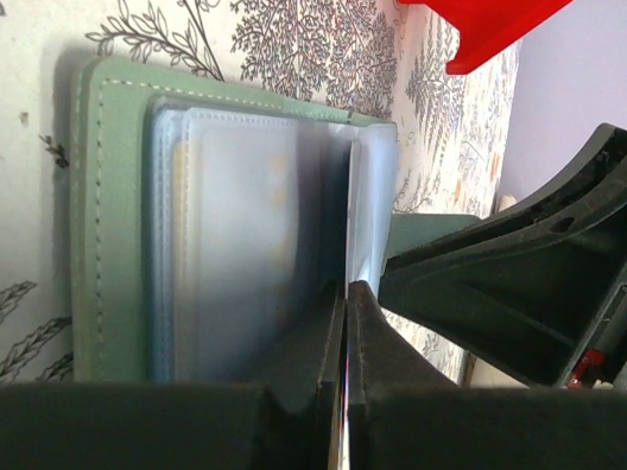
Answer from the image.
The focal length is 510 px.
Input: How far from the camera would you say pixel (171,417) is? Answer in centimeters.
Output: Approx. 3.3 cm.
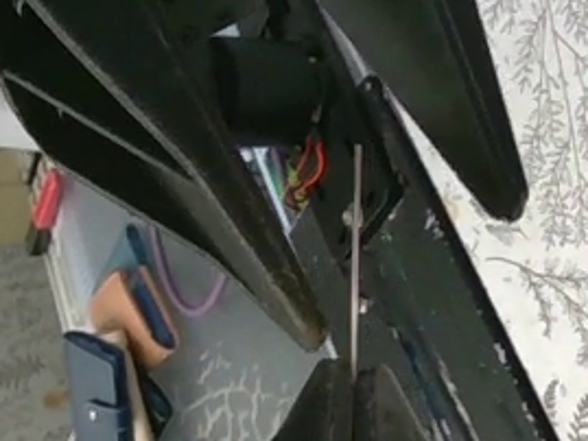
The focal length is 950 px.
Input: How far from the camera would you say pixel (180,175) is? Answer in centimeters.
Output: Approx. 18.0 cm.
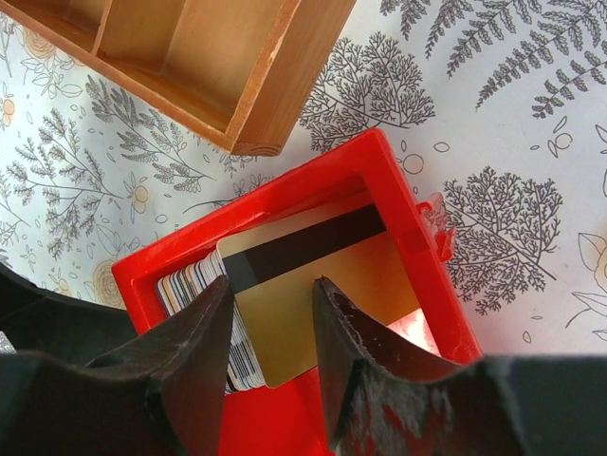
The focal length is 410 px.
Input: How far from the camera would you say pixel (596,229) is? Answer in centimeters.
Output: Approx. 16.9 cm.
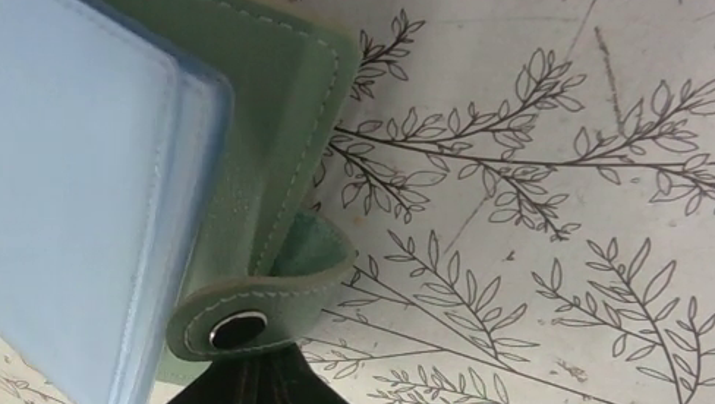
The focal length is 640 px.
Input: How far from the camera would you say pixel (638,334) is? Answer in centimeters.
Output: Approx. 13.0 cm.
